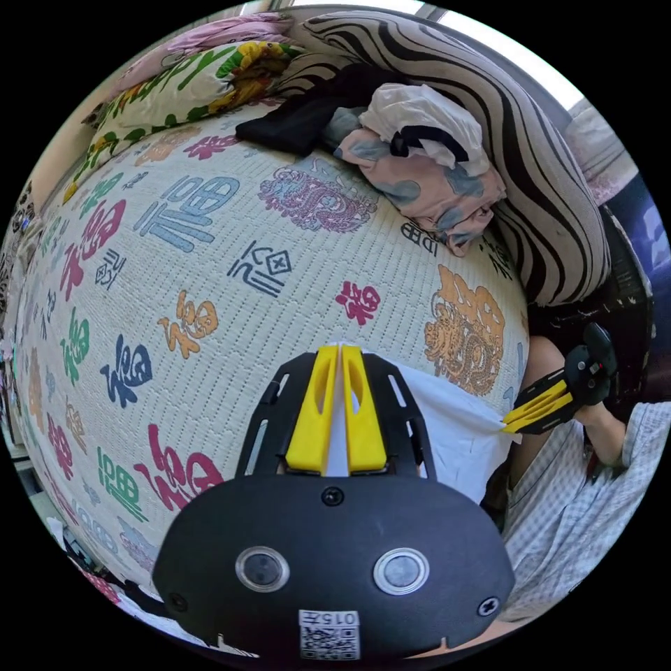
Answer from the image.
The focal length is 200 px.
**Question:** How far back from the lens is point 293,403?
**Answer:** approximately 81 mm

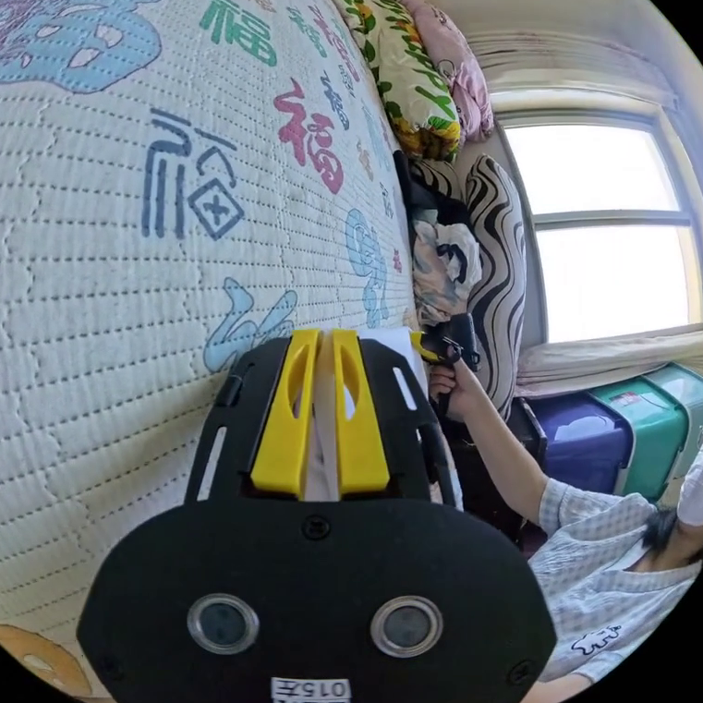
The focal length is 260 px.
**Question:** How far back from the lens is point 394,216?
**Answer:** approximately 389 mm

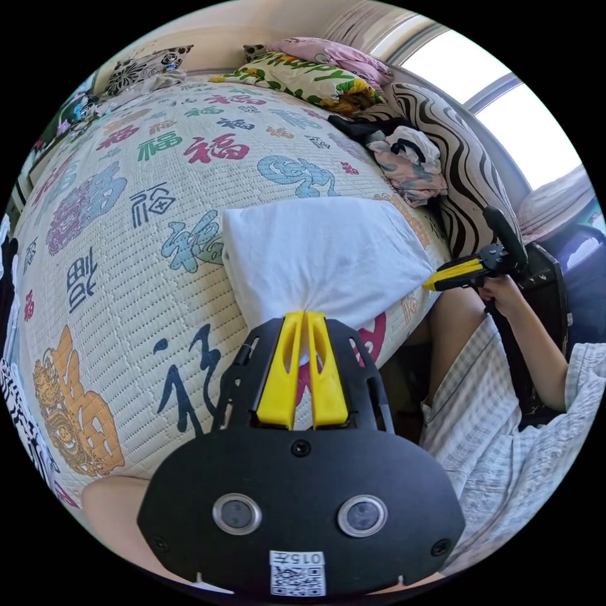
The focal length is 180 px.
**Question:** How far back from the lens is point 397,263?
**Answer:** approximately 200 mm

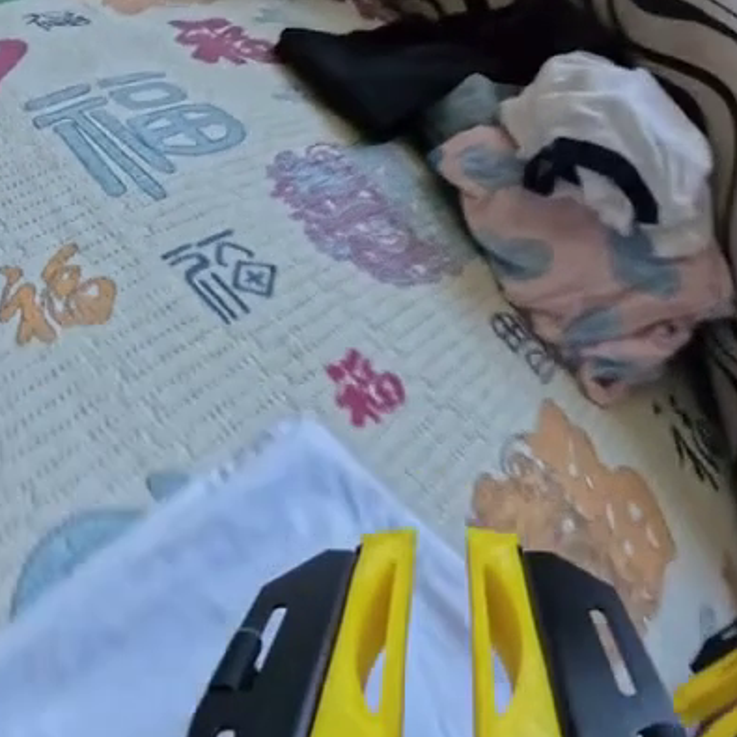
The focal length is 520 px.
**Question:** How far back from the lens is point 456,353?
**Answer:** approximately 303 mm

